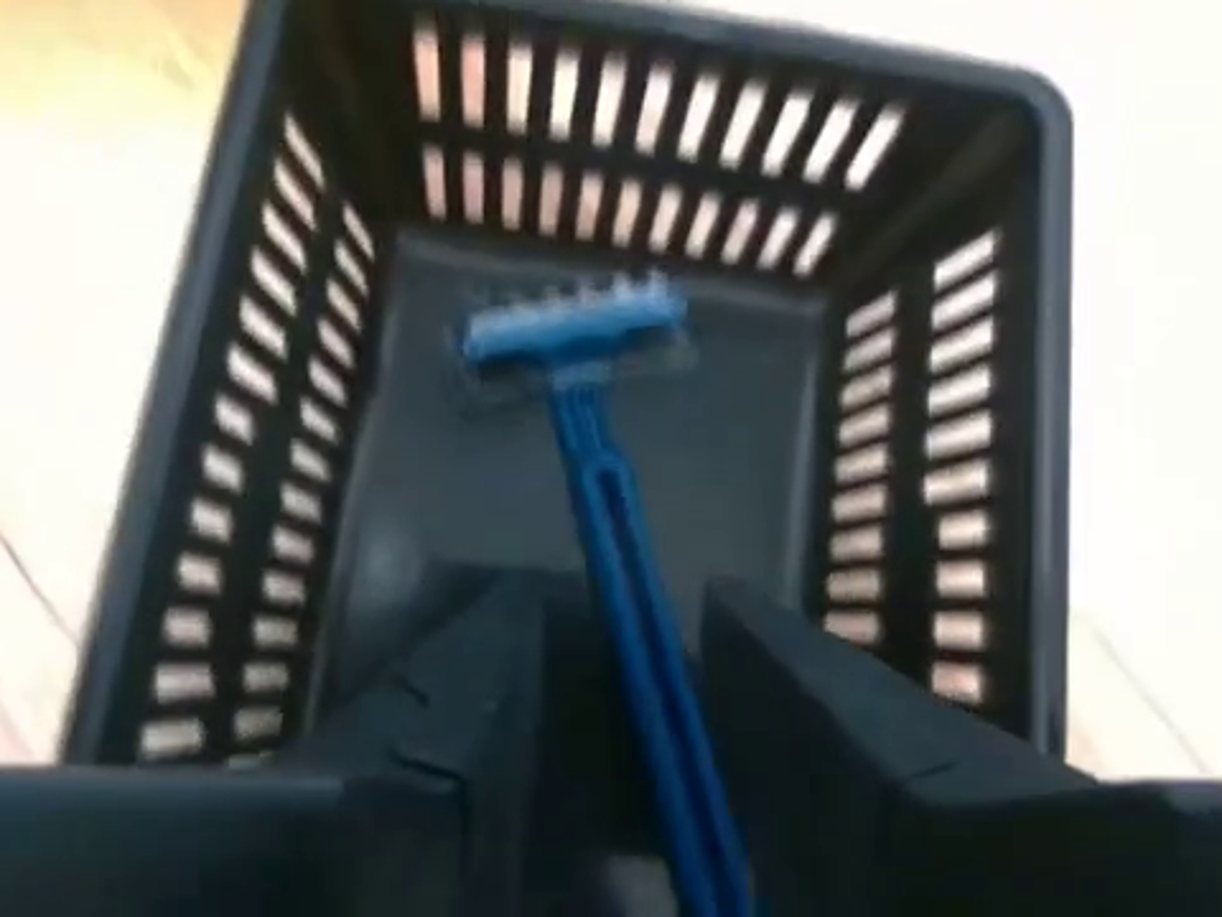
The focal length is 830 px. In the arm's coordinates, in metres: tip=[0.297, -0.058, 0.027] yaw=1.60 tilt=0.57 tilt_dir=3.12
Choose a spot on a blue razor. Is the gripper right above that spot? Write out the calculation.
Blue razor: pixel (591, 459)
Going straight down, the gripper lands at: (614, 613)
Error right in the picture ≈ -0.003 m
Error up in the picture ≈ 0.026 m
Picture right, in the arm's axes = (cos(yaw), sin(yaw)) = (cos(1.60), sin(1.60)) = (-0.029, 1.000)
Picture up, in the arm's axes = (-sin(yaw), cos(yaw)) = (-1.000, -0.029)
Move = error right × picture right + error up × picture up = -0.003 × (-0.029, 1.000) + 0.026 × (-1.000, -0.029) = (-0.026, -0.004) m
New position = tip + move = (0.297, -0.058) + (-0.026, -0.004) = (0.271, -0.062) m
Length of the move = √((-0.026)² + (-0.004)²) = 0.026 m
Lined up (within 0.02 m)? 0.026 ≥ 0.02, so no
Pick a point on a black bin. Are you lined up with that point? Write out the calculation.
Black bin: pixel (263, 513)
Going straight down, the gripper lands at: (614, 613)
Error right in the picture ≈ -0.053 m
Error up in the picture ≈ 0.014 m
Picture right, in the arm's axes = (cos(yaw), sin(yaw)) = (cos(1.60), sin(1.60)) = (-0.029, 1.000)
Picture up, in the arm's axes = (-sin(yaw), cos(yaw)) = (-1.000, -0.029)
Move = error right × picture right + error up × picture up = -0.053 × (-0.029, 1.000) + 0.014 × (-1.000, -0.029) = (-0.012, -0.053) m
New position = tip + move = (0.297, -0.058) + (-0.012, -0.053) = (0.285, -0.111) m
Length of the move = √((-0.012)² + (-0.053)²) = 0.054 m
Lined up (within 0.02 m)? 0.054 ≥ 0.02, so no
